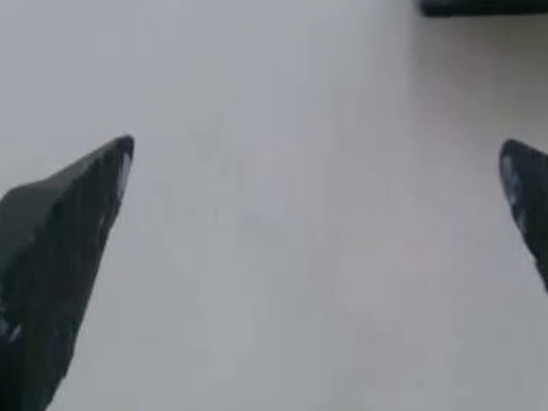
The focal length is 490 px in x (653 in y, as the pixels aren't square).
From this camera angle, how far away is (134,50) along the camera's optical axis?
40.0 cm

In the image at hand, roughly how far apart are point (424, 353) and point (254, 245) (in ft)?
0.568

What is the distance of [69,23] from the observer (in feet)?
1.313

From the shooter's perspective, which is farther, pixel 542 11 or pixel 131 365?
pixel 131 365

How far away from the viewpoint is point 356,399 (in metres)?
0.476

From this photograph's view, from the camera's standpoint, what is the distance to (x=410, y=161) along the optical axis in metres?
0.406

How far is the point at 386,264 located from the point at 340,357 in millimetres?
83

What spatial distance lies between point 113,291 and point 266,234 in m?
0.155

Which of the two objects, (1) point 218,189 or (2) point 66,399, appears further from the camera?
(2) point 66,399

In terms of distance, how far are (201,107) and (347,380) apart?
0.236 metres

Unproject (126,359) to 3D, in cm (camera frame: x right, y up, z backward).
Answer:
(-14.5, -11.3, -49.1)

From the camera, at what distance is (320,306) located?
45.3 centimetres

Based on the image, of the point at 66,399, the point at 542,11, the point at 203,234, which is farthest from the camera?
the point at 66,399

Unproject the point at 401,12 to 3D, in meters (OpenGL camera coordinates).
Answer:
(0.099, 0.112, -0.370)

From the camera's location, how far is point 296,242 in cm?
43.7

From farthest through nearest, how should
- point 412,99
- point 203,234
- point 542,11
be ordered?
1. point 203,234
2. point 412,99
3. point 542,11

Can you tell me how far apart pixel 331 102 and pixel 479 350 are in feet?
0.722

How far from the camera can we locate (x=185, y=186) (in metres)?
0.431

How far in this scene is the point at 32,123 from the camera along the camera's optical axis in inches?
16.88

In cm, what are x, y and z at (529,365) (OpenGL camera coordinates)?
(23.1, -10.8, -44.7)

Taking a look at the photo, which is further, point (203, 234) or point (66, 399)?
point (66, 399)

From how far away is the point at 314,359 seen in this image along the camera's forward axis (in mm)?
468

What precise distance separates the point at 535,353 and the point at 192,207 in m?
0.323
